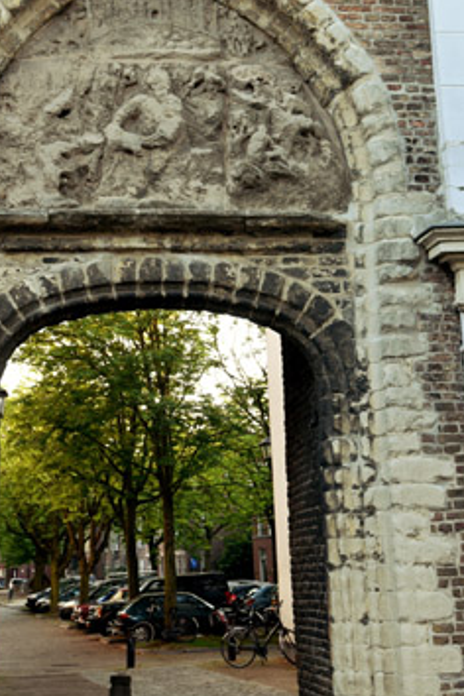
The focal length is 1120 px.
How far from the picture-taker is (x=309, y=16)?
8538 mm

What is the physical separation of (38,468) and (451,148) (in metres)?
23.4

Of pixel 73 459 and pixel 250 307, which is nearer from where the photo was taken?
pixel 250 307

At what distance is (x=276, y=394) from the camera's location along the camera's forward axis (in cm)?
2168

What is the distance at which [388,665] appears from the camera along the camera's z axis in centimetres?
786

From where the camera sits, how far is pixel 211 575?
110 ft

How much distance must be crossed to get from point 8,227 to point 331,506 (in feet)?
10.2

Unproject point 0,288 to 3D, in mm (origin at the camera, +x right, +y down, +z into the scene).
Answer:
(-1667, -432, 8015)

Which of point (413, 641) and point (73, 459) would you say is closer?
point (413, 641)

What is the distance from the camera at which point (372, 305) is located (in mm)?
8258

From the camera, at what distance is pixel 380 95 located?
27.9ft

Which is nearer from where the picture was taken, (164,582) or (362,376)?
(362,376)

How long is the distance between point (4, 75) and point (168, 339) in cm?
1813

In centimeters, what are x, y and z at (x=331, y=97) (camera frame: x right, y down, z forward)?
(77, -195, 864)

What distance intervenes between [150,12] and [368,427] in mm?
3610

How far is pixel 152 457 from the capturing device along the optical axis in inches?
1050

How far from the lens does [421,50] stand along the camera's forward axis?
28.4ft

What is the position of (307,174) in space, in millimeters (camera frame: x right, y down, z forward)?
(580, -1334, 8565)

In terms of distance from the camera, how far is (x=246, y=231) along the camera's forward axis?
8338 mm

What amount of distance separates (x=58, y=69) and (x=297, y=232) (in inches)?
87.4

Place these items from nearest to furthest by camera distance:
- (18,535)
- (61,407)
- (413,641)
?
1. (413,641)
2. (61,407)
3. (18,535)

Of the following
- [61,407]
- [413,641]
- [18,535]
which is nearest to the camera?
[413,641]

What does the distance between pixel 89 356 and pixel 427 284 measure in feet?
58.0
